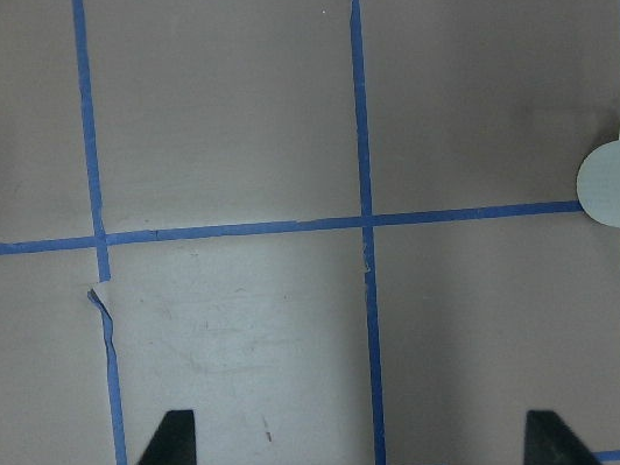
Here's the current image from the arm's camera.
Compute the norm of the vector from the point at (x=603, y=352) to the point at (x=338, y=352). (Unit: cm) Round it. approximately 25 cm
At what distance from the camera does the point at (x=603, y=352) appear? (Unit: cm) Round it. approximately 50 cm
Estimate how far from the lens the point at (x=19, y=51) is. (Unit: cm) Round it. approximately 47 cm
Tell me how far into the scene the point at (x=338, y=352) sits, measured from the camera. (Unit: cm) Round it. approximately 50 cm
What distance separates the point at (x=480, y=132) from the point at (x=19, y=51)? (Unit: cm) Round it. approximately 41 cm
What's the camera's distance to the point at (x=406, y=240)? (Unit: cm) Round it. approximately 49 cm
